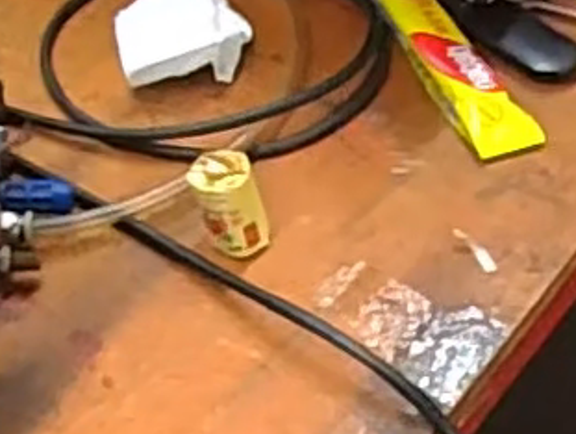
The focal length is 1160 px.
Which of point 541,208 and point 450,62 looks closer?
point 541,208

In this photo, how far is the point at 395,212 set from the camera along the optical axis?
1.623ft

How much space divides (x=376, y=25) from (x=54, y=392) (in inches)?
9.91

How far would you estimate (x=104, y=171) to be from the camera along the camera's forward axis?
0.511 meters

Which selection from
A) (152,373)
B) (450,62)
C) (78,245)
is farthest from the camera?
(450,62)

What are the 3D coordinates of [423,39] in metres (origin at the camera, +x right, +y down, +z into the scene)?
(0.065, -0.085, 0.563)

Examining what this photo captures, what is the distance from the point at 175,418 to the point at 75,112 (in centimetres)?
18.1

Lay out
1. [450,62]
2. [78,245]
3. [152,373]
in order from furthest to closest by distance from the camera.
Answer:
[450,62], [78,245], [152,373]

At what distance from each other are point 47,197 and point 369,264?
0.448ft

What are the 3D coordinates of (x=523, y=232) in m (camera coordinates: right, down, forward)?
(0.098, 0.007, 0.483)

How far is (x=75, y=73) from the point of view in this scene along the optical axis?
0.561m

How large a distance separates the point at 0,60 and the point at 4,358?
0.587 ft

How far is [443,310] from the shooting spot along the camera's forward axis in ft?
1.494

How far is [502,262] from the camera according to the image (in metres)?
0.472

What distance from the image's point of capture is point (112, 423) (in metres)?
0.422

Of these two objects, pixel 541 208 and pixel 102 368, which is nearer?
pixel 102 368

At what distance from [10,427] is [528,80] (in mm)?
288

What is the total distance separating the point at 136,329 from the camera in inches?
17.78

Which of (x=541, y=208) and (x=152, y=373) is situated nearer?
(x=152, y=373)

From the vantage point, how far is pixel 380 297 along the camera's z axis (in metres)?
0.458

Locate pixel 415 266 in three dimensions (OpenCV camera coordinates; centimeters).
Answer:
(5.2, 2.0, 47.1)

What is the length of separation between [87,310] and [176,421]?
0.066 m

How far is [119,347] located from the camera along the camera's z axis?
1.459ft
